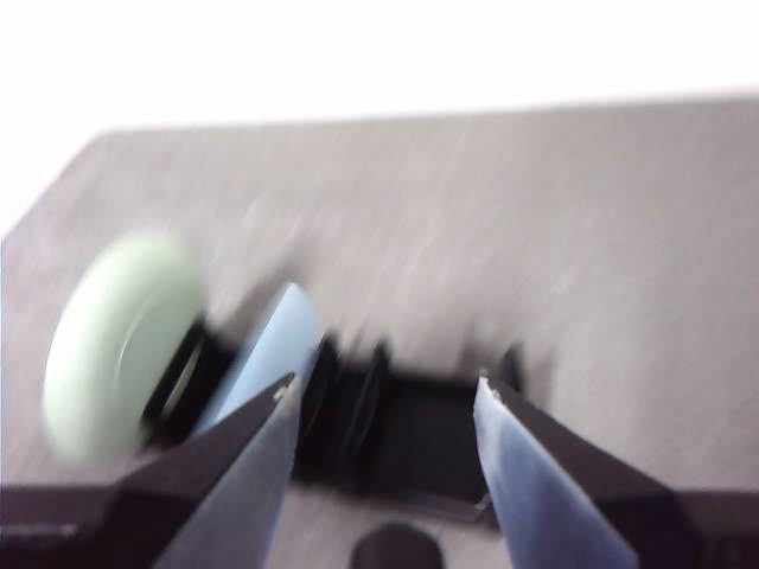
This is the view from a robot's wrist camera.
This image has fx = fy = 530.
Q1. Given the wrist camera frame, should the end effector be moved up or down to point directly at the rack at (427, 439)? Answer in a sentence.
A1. Head down to aim at the rack at (427, 439).

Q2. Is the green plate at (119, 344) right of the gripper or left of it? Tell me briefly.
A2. Left, as far as I can tell.

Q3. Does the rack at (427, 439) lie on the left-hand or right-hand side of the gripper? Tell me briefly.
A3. Right, I think.

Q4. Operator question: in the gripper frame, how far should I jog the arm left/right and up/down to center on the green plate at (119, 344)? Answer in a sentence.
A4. The gripper should go 20.3 cm left and 11.8 cm down.

